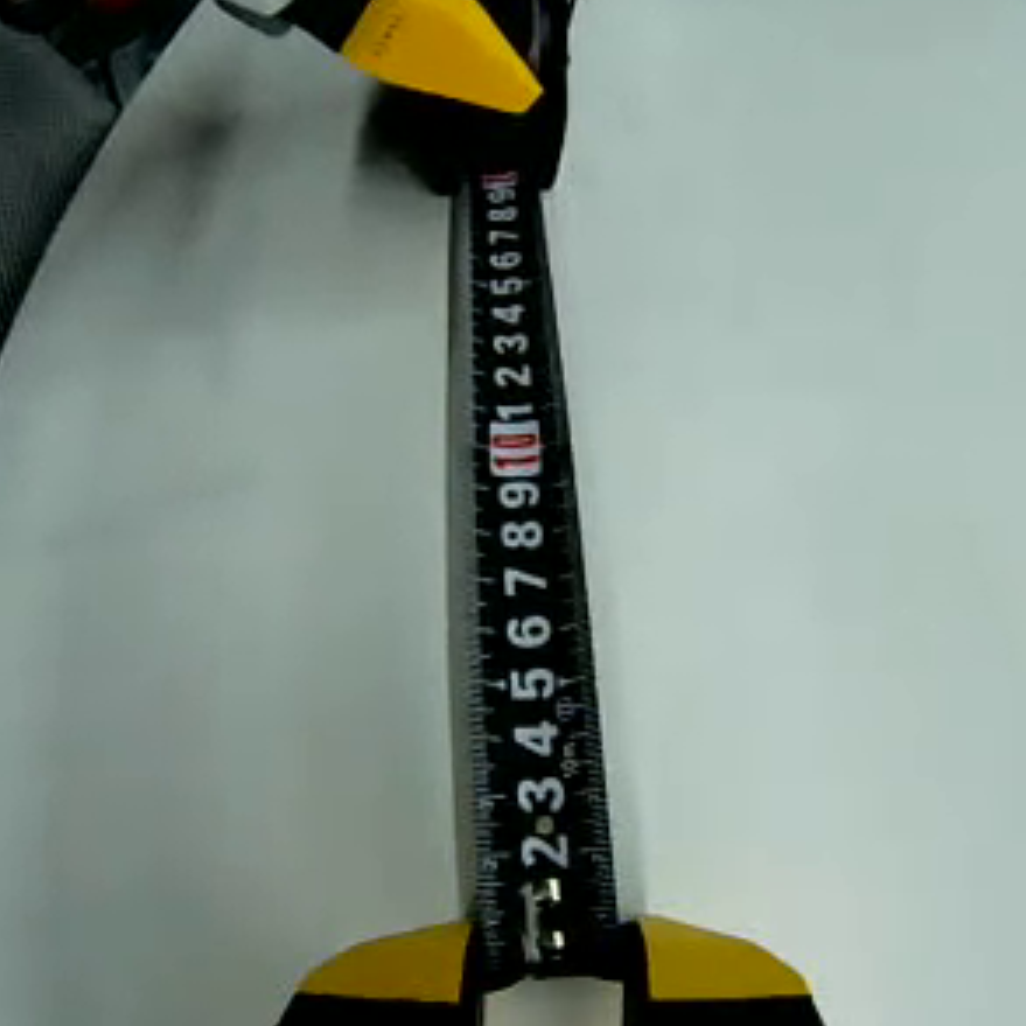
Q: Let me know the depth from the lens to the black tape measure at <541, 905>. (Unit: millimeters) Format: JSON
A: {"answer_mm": 107}
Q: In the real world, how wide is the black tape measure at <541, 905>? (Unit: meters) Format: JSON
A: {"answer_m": 0.021}
